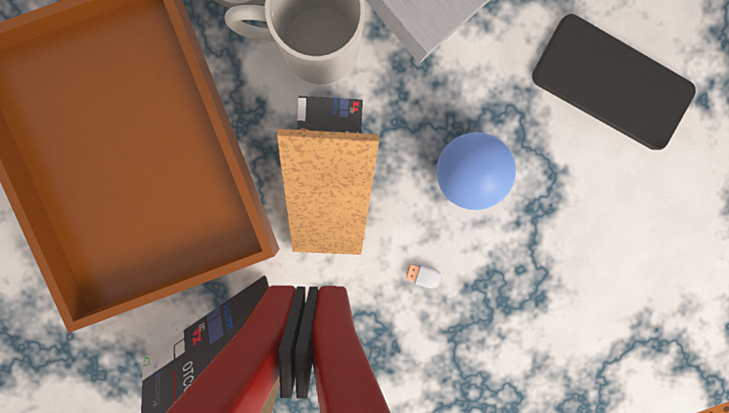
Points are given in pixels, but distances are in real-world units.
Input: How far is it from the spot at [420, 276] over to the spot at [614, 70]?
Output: 25.9 centimeters
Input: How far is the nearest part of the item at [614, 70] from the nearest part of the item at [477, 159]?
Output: 7.2 centimeters
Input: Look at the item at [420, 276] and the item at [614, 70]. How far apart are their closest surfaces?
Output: 19.3 centimeters
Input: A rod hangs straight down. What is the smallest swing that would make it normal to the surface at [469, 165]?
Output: 25°
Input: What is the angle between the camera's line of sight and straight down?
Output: 6°
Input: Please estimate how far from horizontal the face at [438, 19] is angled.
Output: 0°
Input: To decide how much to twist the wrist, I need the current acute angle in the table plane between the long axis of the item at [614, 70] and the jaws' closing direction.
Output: 26°
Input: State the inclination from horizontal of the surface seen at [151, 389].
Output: 58°
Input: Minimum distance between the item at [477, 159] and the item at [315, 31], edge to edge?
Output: 10.7 centimeters
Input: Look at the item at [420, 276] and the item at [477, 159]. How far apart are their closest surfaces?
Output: 6.6 centimeters
